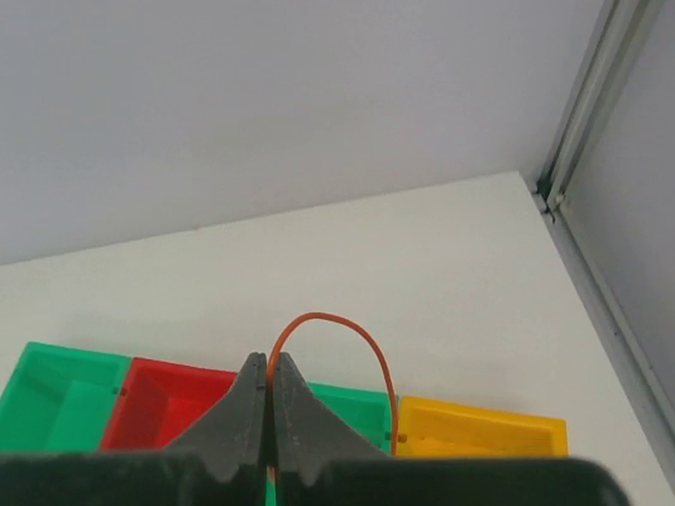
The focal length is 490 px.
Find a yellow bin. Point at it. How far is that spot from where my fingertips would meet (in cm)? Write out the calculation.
Where the fingertips would meet: pixel (270, 363), depth ≈ 14.9 cm
Yellow bin: pixel (437, 428), depth ≈ 40.2 cm
Forward = object depth - fingertip depth = 40.2 - 14.9 = 25.3 cm
Right of the fingertips ≈ 13.5 cm
Down from the fingertips ≈ 8.3 cm
Straight-line distance = sqrt(forward^2 + right^2 + down^2) = sqrt(25.3^2 + 13.5^2 + 8.3^2) = 29.9 cm
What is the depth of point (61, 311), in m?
0.602
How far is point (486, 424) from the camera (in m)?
0.374
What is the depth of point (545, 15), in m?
0.430
